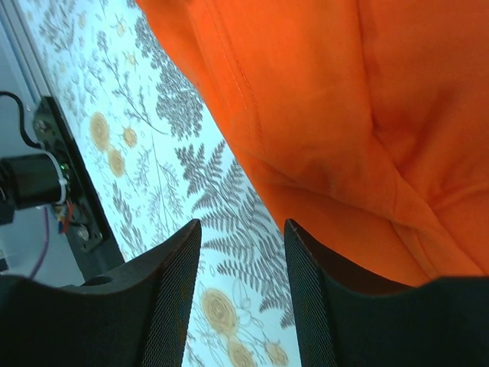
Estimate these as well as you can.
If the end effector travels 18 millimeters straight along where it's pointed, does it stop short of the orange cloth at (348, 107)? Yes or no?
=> yes
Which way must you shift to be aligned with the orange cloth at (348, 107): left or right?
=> right
